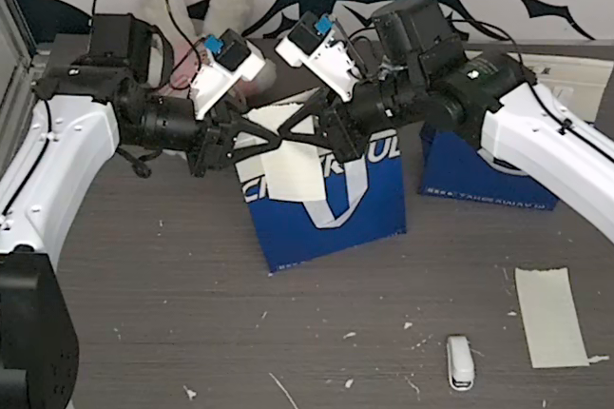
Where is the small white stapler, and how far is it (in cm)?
(462, 373), 84.7 cm
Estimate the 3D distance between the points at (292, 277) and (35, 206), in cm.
48.8
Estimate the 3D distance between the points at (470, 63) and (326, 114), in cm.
15.0
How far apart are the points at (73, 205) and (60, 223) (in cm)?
2.6
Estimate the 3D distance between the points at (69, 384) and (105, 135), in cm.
20.1
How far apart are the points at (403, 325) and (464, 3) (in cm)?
56.1
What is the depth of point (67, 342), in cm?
51.6
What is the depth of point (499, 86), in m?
0.632
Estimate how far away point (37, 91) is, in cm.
62.2
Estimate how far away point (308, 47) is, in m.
0.716
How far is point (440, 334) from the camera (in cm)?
90.9
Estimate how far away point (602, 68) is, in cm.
86.0
